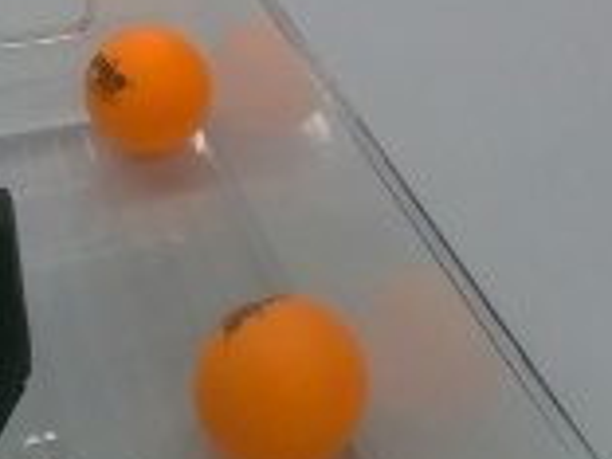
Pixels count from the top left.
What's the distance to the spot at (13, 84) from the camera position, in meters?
0.309 meters.
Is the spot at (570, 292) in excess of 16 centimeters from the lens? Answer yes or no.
Yes.
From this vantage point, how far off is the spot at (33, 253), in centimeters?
25.6 centimeters.
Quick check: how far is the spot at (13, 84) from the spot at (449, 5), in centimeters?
19.1 centimeters.
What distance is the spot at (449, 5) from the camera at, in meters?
0.380 meters.
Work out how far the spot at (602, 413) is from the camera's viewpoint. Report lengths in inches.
9.3 inches.
